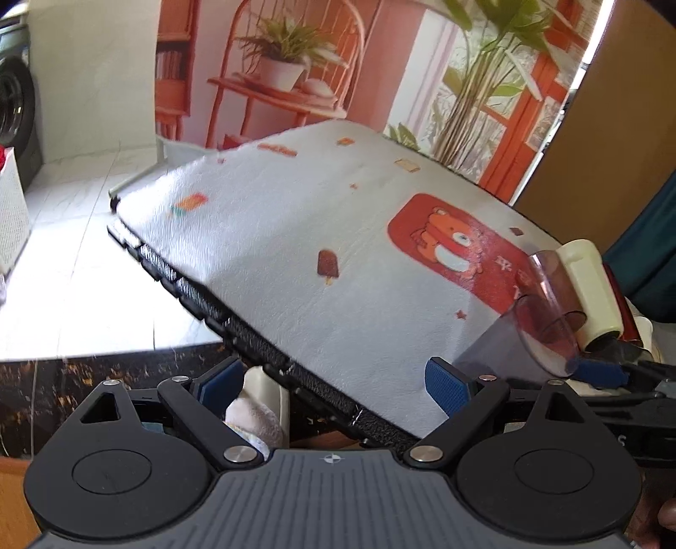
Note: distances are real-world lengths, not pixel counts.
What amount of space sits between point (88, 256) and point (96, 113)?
0.850 metres

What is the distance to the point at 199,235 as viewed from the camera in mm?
278

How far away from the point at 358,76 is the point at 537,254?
0.619 m

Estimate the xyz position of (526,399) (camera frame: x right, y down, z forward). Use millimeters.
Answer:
(62, 37, 84)

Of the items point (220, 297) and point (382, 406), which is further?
point (220, 297)

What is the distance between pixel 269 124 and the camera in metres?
0.825

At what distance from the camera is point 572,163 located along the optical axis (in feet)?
1.735

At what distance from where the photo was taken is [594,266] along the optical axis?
306 mm

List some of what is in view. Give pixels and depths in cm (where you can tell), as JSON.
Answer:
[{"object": "pink cup", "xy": [549, 296]}, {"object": "grey cup", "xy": [494, 342]}, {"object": "cream cup", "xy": [592, 292], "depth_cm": 29.4}]

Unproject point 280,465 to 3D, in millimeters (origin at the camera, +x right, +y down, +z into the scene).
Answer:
(-11, 37, 57)

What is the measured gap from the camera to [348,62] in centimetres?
63.8

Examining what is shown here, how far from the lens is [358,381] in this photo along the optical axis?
0.735ft

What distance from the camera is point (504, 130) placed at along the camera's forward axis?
1.999 ft

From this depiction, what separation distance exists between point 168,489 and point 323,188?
1.230 feet

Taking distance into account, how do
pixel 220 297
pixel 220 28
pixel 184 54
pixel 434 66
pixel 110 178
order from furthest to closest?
pixel 110 178 > pixel 184 54 > pixel 220 28 > pixel 434 66 > pixel 220 297

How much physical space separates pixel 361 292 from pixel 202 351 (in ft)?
1.908

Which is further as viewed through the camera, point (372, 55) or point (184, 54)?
point (184, 54)

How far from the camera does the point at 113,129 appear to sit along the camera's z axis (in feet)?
3.693
